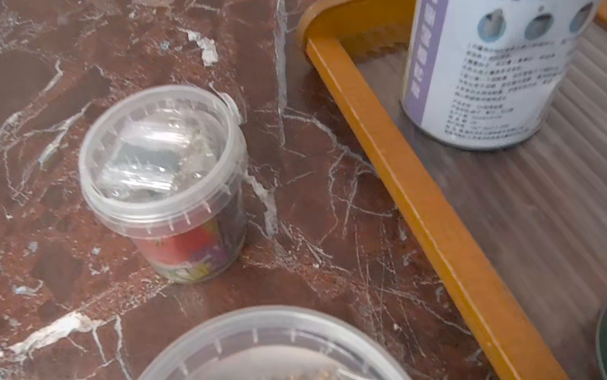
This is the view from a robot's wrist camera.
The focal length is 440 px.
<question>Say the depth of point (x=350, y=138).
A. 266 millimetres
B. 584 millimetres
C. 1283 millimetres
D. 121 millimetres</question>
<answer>A</answer>
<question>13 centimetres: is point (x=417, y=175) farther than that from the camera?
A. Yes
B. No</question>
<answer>A</answer>
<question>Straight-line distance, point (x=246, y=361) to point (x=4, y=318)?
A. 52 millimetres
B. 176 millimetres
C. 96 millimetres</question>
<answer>B</answer>
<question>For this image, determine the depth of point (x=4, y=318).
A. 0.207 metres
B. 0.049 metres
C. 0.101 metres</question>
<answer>A</answer>
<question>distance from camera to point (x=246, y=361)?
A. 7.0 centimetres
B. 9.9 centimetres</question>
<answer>B</answer>
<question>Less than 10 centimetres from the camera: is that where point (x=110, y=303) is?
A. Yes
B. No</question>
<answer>B</answer>
